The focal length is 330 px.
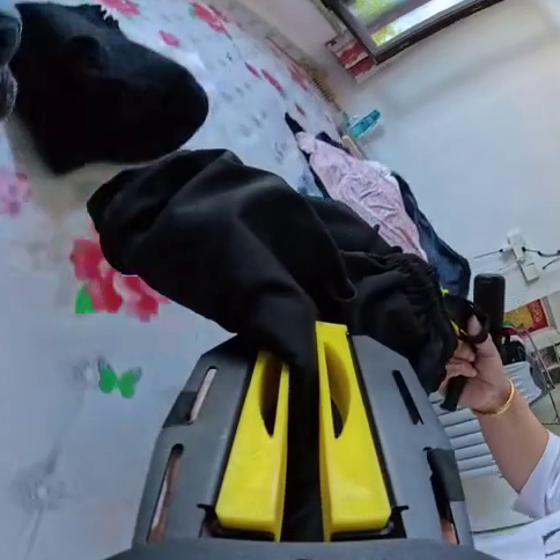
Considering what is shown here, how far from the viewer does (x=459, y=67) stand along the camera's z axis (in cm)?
185.9

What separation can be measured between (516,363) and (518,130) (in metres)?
2.398

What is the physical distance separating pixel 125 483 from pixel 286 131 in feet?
3.927

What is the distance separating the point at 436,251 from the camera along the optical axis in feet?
4.482

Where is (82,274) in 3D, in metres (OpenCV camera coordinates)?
(-0.237, -0.012, 0.356)

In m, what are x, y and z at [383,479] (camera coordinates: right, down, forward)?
(0.024, 0.046, 0.064)

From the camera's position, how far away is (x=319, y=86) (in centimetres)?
234.9

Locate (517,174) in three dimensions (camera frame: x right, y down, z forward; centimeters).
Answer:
(159.0, -77.7, 180.7)

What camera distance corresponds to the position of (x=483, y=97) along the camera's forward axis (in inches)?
71.84

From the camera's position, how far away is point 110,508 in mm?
246

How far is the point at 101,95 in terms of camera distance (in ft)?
1.120

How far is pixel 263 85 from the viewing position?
1.262 m

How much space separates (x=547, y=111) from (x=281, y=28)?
1897 millimetres

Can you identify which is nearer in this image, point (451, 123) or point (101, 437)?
point (101, 437)

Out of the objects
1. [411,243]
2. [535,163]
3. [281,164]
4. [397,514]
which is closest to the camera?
[397,514]

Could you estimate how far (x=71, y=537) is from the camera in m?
0.203

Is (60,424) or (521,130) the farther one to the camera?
(521,130)

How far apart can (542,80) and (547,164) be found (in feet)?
2.052

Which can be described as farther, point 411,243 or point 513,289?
point 513,289

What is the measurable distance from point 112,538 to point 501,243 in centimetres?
247.7

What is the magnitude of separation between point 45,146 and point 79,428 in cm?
36.5

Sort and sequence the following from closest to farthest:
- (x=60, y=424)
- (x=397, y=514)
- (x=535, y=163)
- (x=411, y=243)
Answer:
1. (x=397, y=514)
2. (x=60, y=424)
3. (x=411, y=243)
4. (x=535, y=163)

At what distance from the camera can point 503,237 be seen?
6.342 feet
